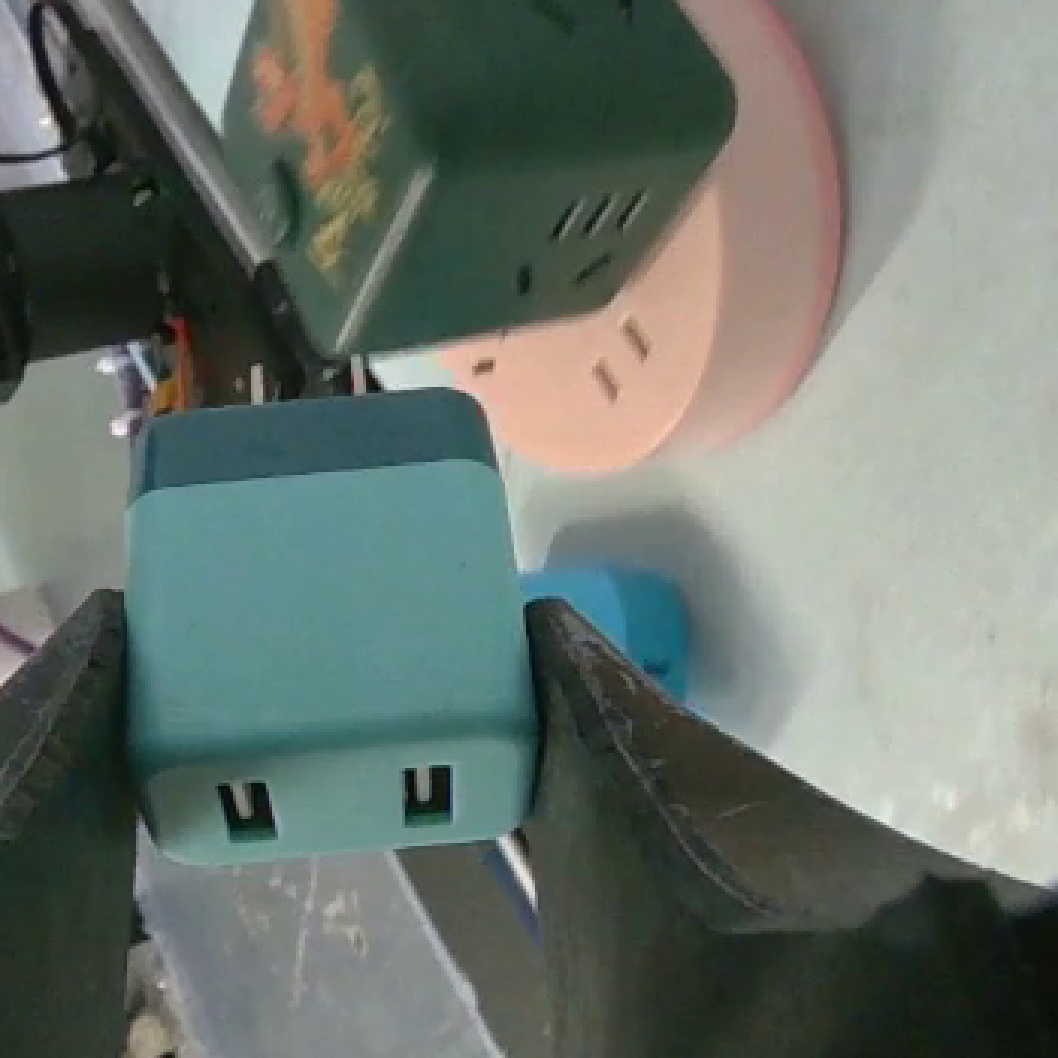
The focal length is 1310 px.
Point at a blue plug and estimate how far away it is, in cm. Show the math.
Pixel: (327, 639)
Edge pixels: (301, 403), (343, 852)
Size in the image = √((343 − 301)² + (852 − 403)²) = 451 px
Physical size ≈ 4.7 cm
Distance = focal length × physical size ÷ size in the image = 1310 × 4.7 ÷ 451 = 13.7 cm
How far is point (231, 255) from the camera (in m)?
0.449
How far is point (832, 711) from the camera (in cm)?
25.4
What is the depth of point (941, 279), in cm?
21.0
